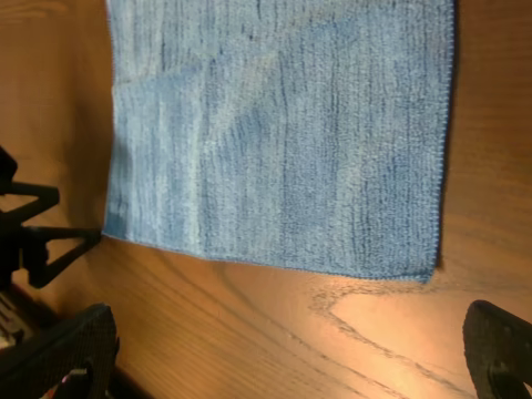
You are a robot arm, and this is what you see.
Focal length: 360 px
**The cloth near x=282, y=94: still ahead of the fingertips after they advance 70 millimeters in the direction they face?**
Yes.

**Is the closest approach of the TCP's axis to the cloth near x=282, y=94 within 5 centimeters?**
Yes.

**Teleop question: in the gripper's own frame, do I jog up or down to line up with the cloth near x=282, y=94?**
Up.

